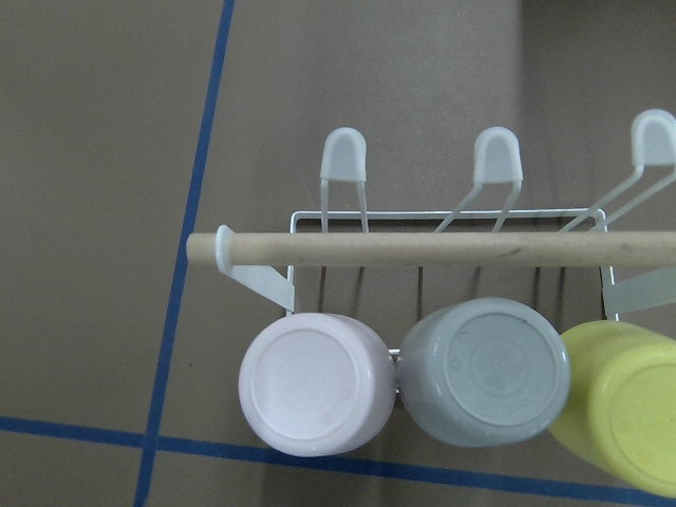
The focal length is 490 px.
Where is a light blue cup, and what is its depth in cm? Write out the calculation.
Position in the image: (484, 372)
Opposite edges: (471, 301), (495, 444)
Size in pixels = sqrt((495 - 471)^2 + (444 - 301)^2) = 145 px
Real size: about 5.6 cm
Distance from the camera = focal length * real size / size in pixels = 490 * 5.6 / 145 = 18.9 cm
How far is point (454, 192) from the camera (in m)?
0.38
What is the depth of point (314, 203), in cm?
38.4
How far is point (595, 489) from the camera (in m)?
0.32
